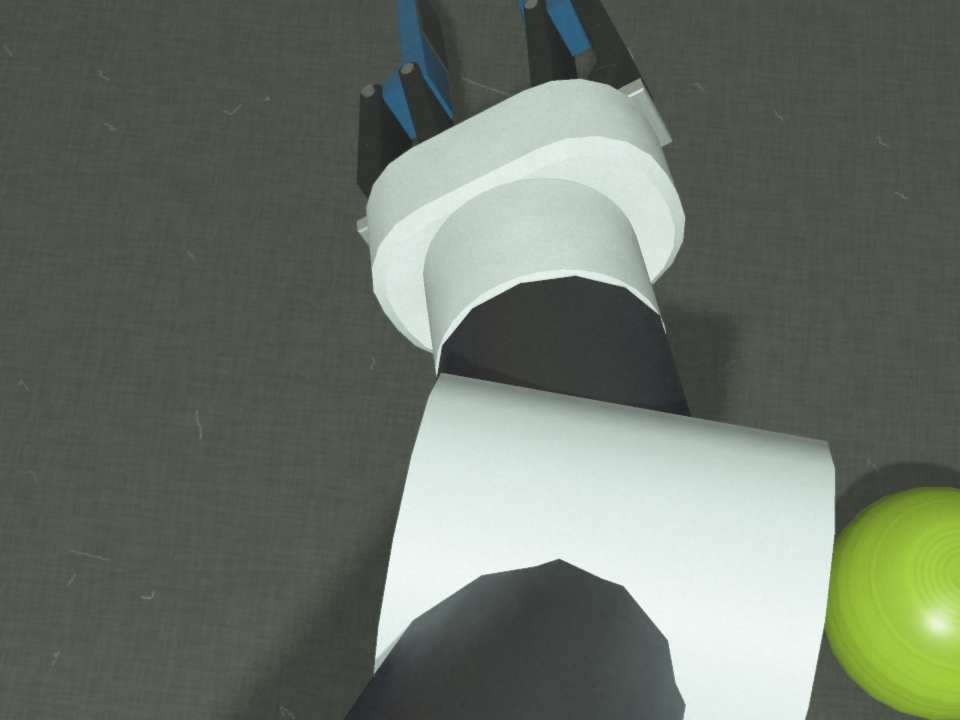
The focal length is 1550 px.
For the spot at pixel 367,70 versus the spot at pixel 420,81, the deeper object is the spot at pixel 367,70.
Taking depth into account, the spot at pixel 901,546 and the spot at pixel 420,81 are 218 millimeters apart.
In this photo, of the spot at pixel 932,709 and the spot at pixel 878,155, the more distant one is the spot at pixel 878,155.
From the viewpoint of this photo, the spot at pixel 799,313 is 615 millimeters away.
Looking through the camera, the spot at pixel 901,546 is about 508 millimeters away.
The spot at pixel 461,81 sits 656 millimeters from the camera.
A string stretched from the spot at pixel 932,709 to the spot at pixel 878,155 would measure 240 millimeters.
